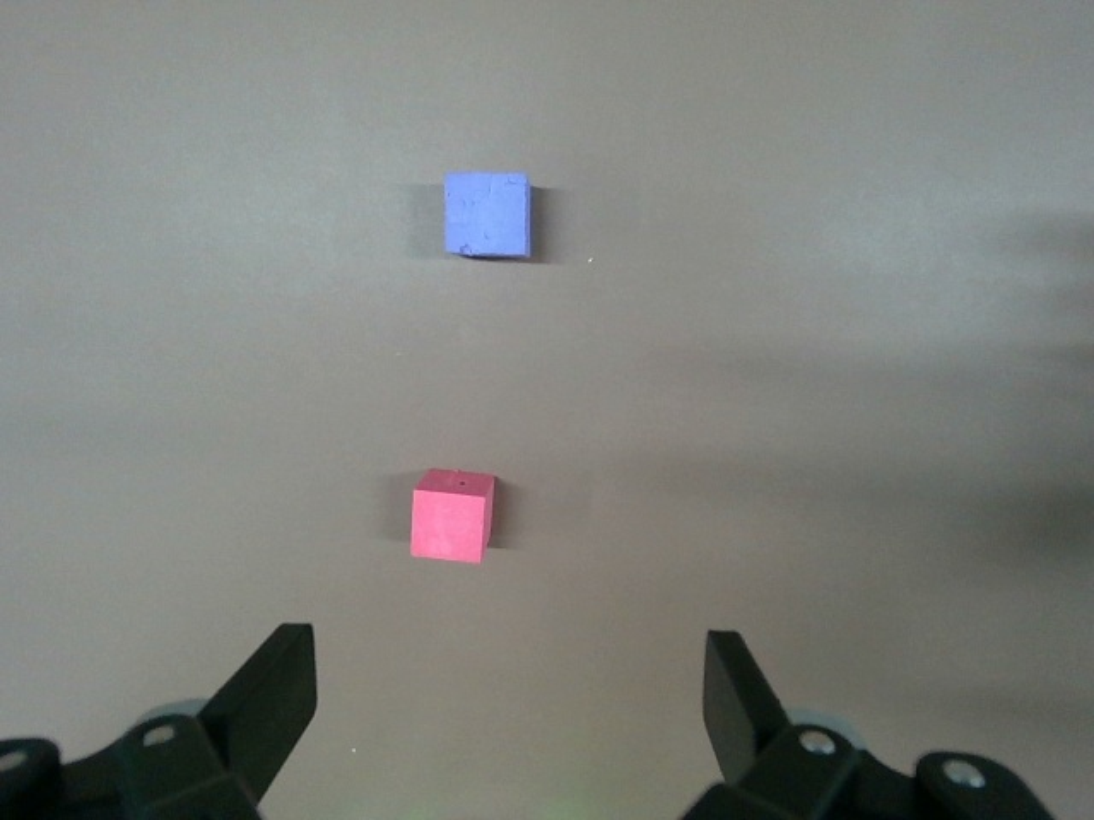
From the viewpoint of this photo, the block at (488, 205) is 19.5 inches away.
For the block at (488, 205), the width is 2.5 inches.
